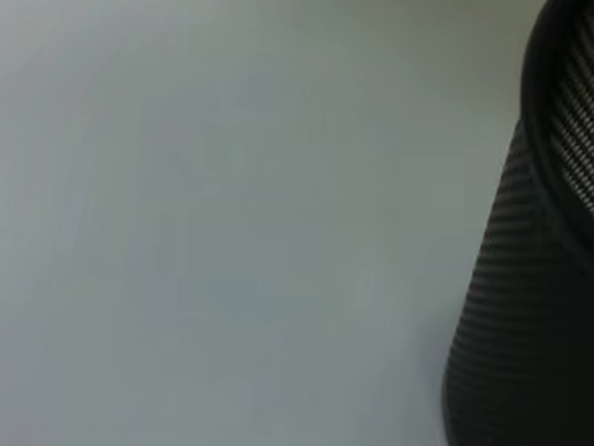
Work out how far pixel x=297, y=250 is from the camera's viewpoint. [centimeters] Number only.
28
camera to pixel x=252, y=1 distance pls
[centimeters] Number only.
32
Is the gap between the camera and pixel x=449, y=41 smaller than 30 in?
yes
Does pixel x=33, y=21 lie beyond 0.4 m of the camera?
no
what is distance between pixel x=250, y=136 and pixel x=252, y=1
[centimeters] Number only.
4
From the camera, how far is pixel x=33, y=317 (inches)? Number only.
11
